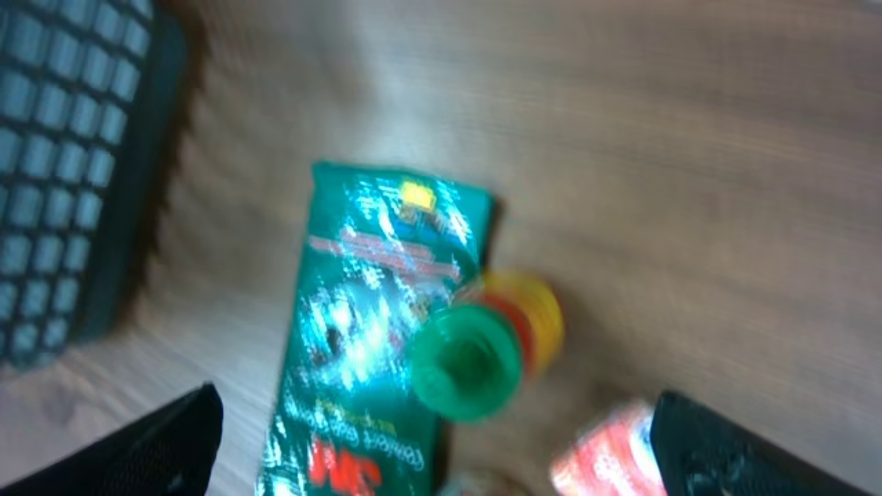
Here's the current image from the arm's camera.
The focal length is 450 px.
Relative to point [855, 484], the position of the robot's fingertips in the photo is higher.
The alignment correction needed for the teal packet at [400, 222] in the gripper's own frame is 0.03 m to the left and 0.04 m down.
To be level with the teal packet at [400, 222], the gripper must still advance 0.21 m.
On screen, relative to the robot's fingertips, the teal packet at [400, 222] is higher.
